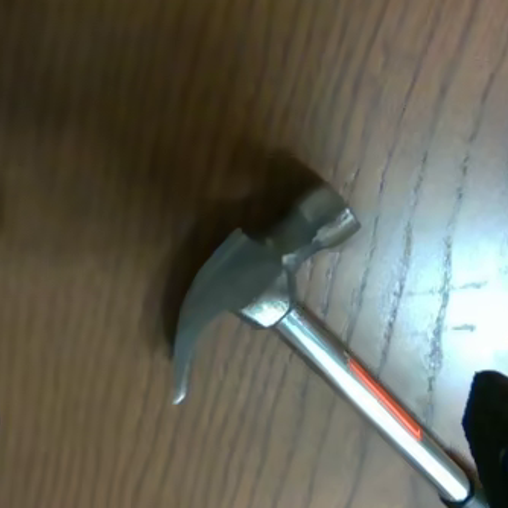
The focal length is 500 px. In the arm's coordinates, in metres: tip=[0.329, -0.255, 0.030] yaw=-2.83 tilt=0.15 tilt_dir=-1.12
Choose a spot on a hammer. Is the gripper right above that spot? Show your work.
Hammer: at (242, 285)
Spot straight below the gripper: (230, 315)
Gap right in the picture ≈ 0.003 m
Gap up in the picture ≈ 0.015 m
Picture right, in the arm's axes = (cos(yaw), sin(yaw)) = (cos(-2.83), sin(-2.83)) = (-0.952, -0.307)
Picture up, in the arm's axes = (-sin(yaw), cos(yaw)) = (0.307, -0.952)
Move = gap right × picture right + gap up × picture up = 0.003 × (-0.952, -0.307) + 0.015 × (0.307, -0.952) = (0.002, -0.015) m
Goal = tip + move = (0.329, -0.255) + (0.002, -0.015) = (0.331, -0.270) m
Distance to move = √(0.002² + (-0.015)²) = 0.015 m
Lined up (within 0.02 m)? 0.015 < 0.02, so yes
